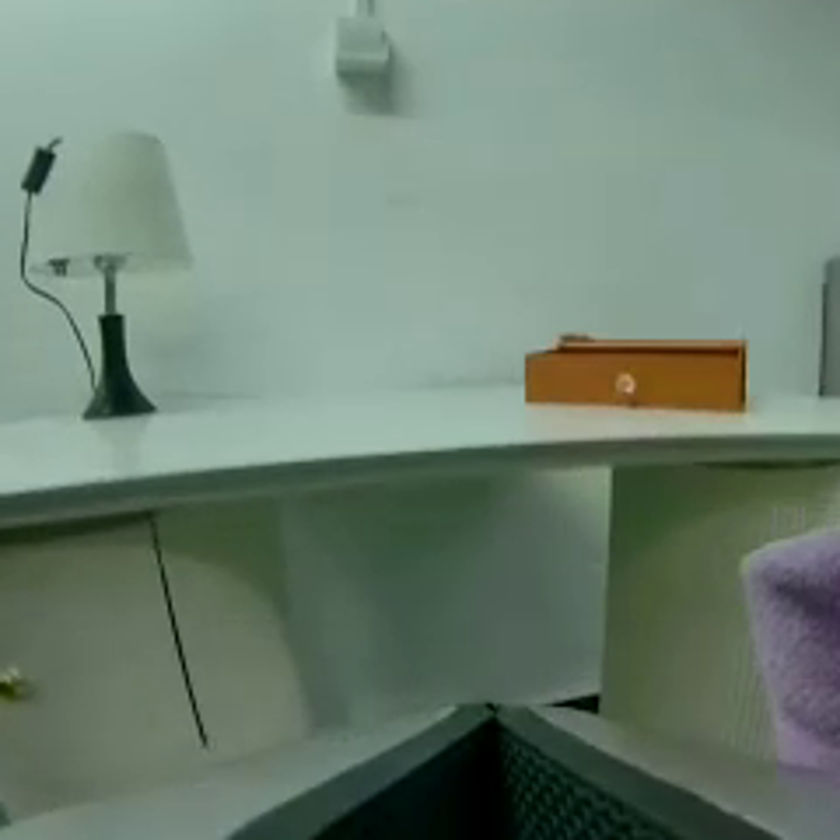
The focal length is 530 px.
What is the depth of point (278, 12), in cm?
70.9
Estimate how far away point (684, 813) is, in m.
0.064
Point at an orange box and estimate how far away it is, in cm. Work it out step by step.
Position in the image: (586, 372)
Edge pixels: (526, 368), (743, 378)
Apparent size = √((743 − 526)² + (378 − 368)²) = 217 px
True size ≈ 23.5 cm
Distance = focal length × true size ÷ apparent size = 530 × 23.5 ÷ 217 = 57.4 cm
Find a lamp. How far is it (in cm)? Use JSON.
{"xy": [113, 218], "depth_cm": 52.2}
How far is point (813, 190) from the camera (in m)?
1.011
